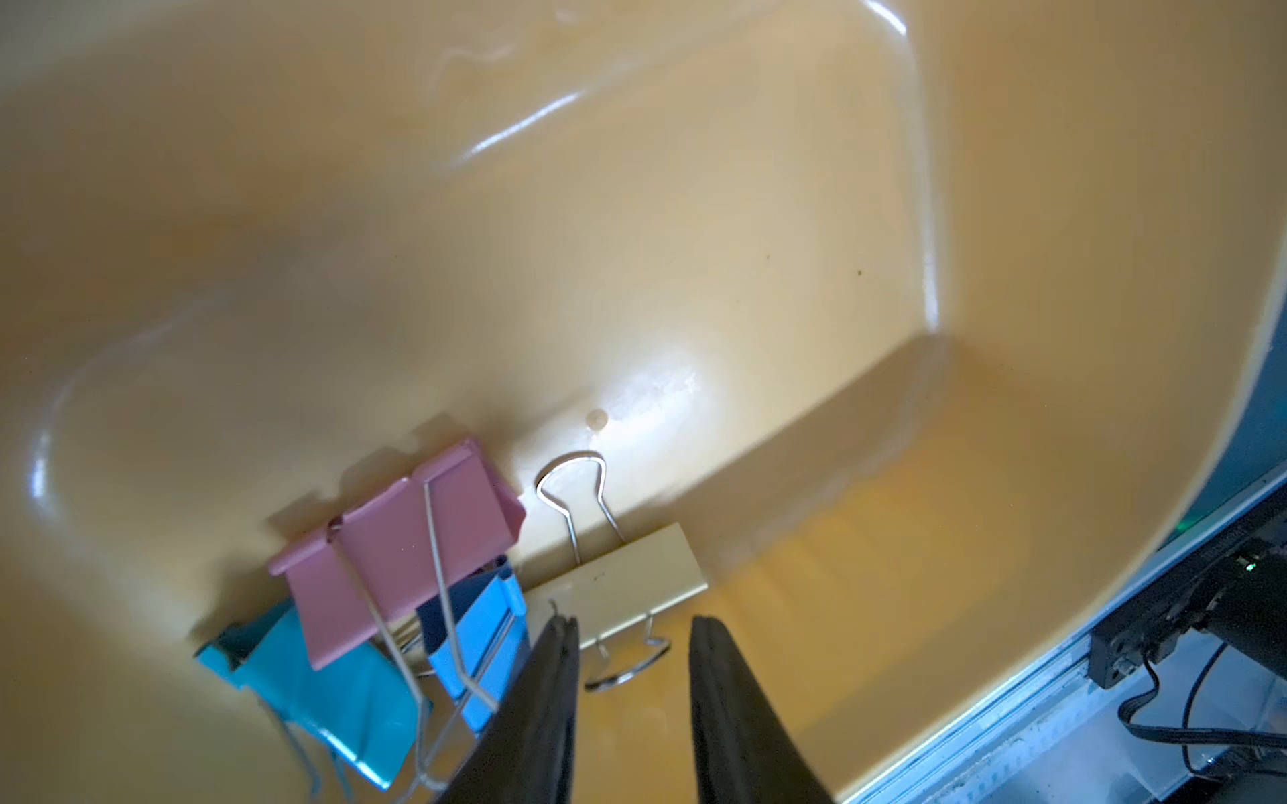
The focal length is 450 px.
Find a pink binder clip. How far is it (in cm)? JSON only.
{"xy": [382, 531], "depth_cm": 10.4}
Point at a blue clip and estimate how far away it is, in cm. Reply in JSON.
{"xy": [350, 701], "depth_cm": 11.2}
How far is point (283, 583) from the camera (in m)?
0.113
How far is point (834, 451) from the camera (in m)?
0.153
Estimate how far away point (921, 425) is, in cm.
14.8
